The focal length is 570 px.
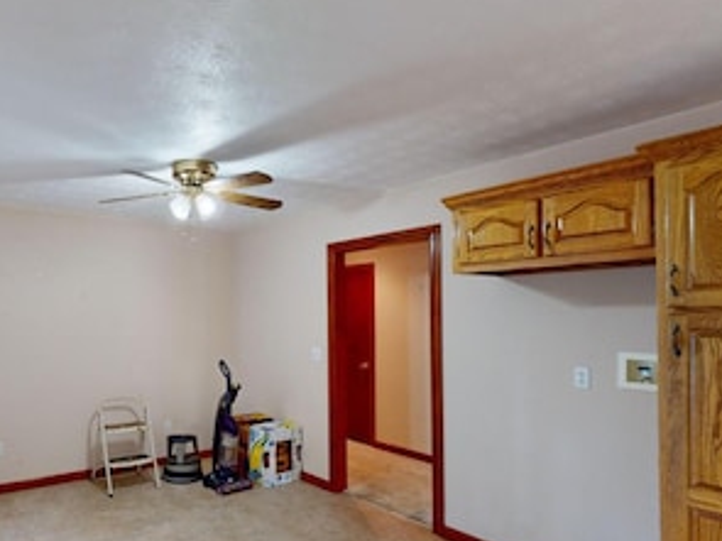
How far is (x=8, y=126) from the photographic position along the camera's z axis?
2279 millimetres

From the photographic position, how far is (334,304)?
4585 millimetres

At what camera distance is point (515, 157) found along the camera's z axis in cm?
351

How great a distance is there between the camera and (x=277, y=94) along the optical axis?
2.27 meters

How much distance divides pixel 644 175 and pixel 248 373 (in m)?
3.70

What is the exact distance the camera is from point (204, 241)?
17.5 feet

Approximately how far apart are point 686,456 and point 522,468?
1.22 meters

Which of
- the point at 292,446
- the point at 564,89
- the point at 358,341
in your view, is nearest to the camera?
the point at 564,89

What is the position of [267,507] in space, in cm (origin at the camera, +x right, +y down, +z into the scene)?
(-71, 175, 403)

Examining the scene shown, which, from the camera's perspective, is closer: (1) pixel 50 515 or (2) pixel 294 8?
(2) pixel 294 8

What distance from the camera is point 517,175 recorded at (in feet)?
11.4

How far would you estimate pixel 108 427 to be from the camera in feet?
14.5

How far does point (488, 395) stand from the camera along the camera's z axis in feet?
12.0

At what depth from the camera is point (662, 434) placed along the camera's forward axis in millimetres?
2430

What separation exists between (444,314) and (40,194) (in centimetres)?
285

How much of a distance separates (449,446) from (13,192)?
3360 mm

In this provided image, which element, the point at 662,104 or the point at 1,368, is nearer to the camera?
the point at 662,104

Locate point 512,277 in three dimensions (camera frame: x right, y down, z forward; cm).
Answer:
(77, 6, 352)

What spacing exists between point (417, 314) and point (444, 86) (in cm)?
408

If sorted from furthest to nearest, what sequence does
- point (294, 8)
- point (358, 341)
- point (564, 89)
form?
point (358, 341) → point (564, 89) → point (294, 8)

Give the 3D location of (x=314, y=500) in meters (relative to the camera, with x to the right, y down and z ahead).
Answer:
(-0.39, 1.77, 4.29)

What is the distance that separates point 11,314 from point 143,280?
1.21 m
